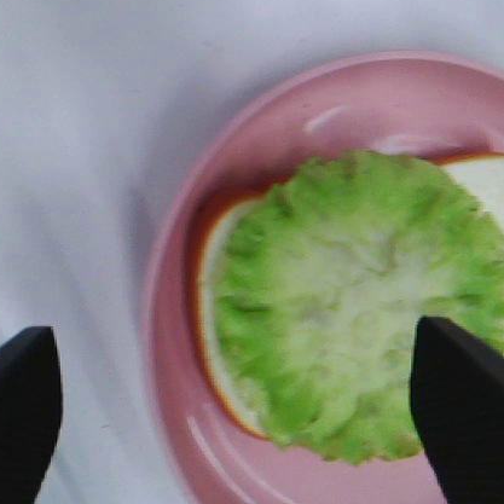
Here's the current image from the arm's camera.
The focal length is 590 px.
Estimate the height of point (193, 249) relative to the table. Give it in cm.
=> Its height is 1.9 centimetres.
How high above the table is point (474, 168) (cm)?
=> Its height is 2.6 centimetres.
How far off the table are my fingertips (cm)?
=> I'd estimate 11.2 centimetres.
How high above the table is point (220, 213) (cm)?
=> It's 2.3 centimetres up.
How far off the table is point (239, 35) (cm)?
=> Its height is 0.0 centimetres.
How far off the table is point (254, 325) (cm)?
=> Its height is 3.1 centimetres.
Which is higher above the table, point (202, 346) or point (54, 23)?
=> Point (202, 346) is higher.
